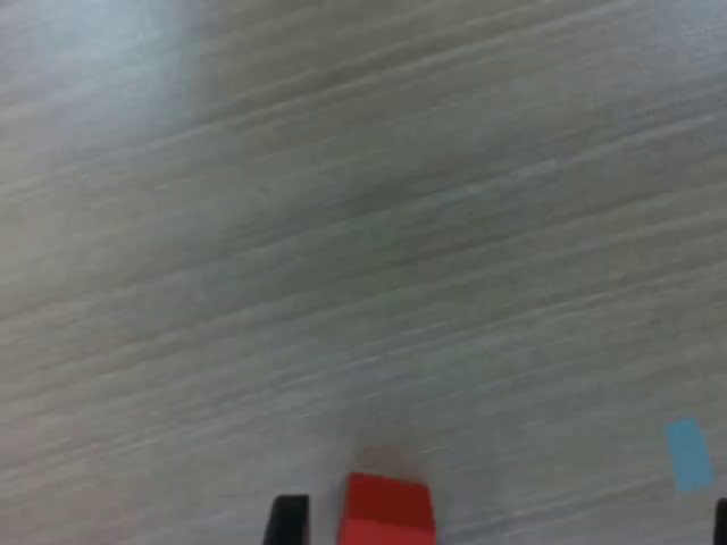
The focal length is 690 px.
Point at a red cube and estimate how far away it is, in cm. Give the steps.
Location: (387, 511)
Edges: (344, 509), (432, 509)
Apparent span = 432 - 344 = 88 px
Actual span ≈ 2.7 cm
Distance from the camera = focal length × actual span / apparent span = 690 × 2.7 / 88 = 21.2 cm
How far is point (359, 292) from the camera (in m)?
0.204
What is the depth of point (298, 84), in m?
0.192
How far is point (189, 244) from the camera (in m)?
0.202
